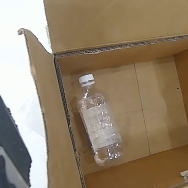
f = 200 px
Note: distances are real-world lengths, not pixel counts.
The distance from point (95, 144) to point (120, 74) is 0.167 m.
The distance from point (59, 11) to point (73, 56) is 0.078 m.
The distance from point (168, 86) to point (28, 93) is 0.322 m.
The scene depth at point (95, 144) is 0.393 m.
